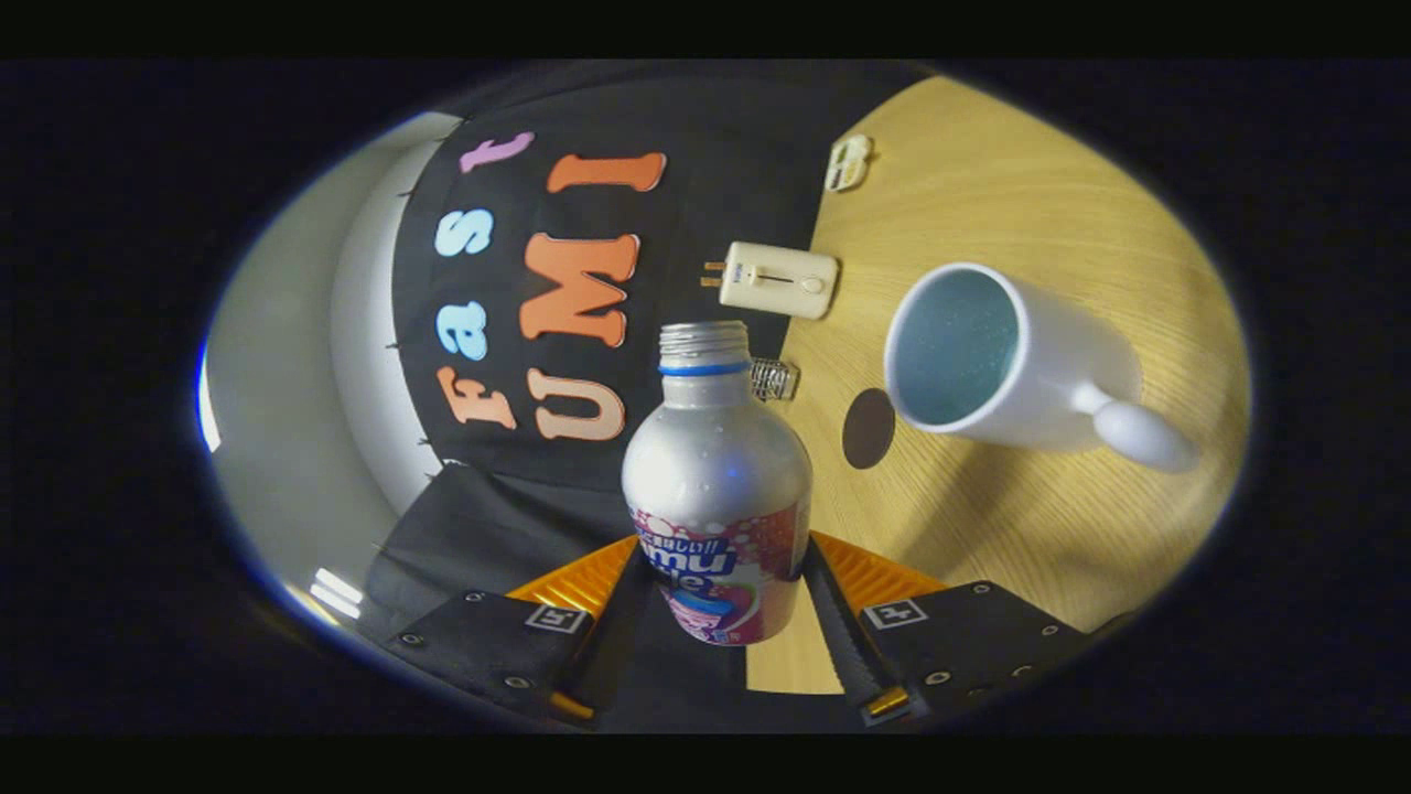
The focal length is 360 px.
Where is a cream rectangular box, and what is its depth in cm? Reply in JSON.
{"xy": [779, 280], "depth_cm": 46.9}
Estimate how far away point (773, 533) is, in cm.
10.7
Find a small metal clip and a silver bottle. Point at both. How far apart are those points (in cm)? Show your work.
Small metal clip: at (775, 379), depth: about 64.2 cm
Silver bottle: at (717, 486), depth: about 9.9 cm
Gap in the image plane: about 14.2 cm
Depth gap = 64.2 - 9.9 = 54.3 cm
Total distance = sqrt(gap in the image plane^2 + depth gap^2) = sqrt(14.2^2 + 54.3^2) = 56.1 cm
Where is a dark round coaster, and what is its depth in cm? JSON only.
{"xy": [869, 428], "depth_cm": 35.3}
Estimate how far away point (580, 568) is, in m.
0.107
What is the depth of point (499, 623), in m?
0.064
